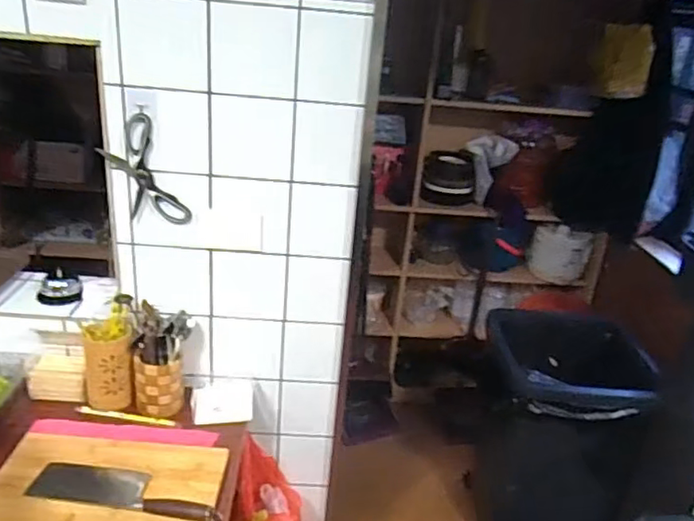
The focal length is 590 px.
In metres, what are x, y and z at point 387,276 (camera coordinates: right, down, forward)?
(0.179, 0.068, 2.568)

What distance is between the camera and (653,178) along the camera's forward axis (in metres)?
2.138

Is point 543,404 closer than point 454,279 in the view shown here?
Yes

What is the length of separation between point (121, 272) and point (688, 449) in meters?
1.403

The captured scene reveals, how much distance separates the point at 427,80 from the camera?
2033mm

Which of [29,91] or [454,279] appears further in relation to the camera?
[454,279]

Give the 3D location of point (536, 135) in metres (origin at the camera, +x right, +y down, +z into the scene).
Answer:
(0.739, -0.488, 2.291)

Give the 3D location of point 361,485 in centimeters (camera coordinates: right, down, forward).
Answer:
(5.3, 81.2, 212.5)

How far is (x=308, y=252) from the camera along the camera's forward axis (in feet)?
3.783

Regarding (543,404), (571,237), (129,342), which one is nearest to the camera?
(129,342)

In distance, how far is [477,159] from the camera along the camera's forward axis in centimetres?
225.7

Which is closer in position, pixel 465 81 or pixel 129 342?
pixel 129 342

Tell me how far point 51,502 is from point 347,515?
1369mm

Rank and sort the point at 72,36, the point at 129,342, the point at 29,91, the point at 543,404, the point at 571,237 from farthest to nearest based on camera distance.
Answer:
the point at 571,237 → the point at 29,91 → the point at 543,404 → the point at 129,342 → the point at 72,36

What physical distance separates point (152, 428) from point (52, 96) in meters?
1.472

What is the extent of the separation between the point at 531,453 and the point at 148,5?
158.1 centimetres

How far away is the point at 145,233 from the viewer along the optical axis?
1.124m

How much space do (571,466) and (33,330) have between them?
147.2 centimetres

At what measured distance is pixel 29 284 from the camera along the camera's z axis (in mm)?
1284

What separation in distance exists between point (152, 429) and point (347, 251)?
0.528 meters

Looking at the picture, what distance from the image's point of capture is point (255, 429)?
1335mm

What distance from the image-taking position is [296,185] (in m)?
1.103

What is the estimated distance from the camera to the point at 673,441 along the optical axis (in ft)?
4.899
